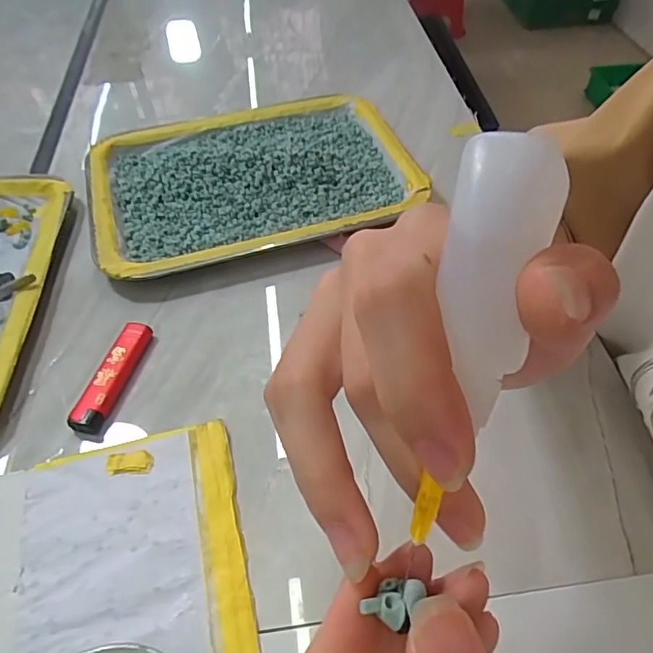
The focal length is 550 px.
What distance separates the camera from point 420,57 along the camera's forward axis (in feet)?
2.17

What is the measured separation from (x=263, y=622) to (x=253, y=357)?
0.16 metres

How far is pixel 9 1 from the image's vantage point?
77.0 centimetres

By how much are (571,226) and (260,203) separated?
0.23 m

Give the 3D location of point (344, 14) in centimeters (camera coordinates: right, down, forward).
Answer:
(2.3, -40.6, 71.6)

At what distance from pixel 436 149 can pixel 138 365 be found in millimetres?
341

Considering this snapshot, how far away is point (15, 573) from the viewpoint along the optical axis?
27.3cm

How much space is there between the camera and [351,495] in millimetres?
130

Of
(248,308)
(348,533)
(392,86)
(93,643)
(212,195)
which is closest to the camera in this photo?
(348,533)

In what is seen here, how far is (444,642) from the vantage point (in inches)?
4.59

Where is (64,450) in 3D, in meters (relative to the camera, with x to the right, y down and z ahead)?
(-0.152, 0.072, 0.319)

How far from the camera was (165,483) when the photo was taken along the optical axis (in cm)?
29.9

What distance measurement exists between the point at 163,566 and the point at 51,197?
0.32m

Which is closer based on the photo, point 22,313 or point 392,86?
point 22,313

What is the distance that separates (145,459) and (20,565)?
3.00 inches

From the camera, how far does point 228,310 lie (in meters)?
0.39

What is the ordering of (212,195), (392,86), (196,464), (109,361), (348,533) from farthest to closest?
1. (392,86)
2. (212,195)
3. (109,361)
4. (196,464)
5. (348,533)

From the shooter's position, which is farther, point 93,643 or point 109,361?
point 109,361

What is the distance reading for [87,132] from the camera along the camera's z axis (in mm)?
573

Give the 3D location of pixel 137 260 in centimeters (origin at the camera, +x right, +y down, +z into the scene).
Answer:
(-13.9, -4.8, 40.5)

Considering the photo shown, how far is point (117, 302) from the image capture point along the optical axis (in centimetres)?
39.3

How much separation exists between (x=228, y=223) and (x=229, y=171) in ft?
0.16

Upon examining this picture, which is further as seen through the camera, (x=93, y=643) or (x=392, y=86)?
(x=392, y=86)
